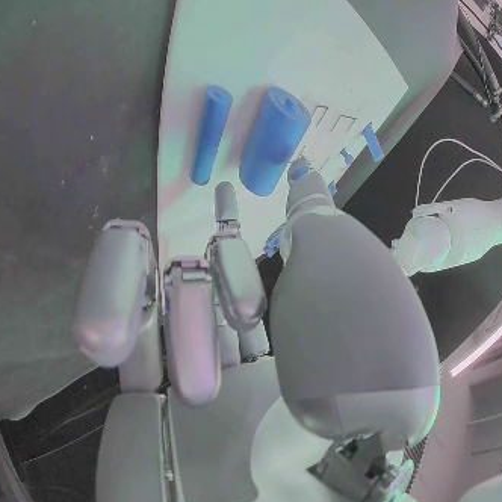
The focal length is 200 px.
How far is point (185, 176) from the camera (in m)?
0.131
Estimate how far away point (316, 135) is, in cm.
17.9
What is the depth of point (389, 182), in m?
0.721
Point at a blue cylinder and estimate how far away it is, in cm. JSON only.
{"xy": [280, 123], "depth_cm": 11.5}
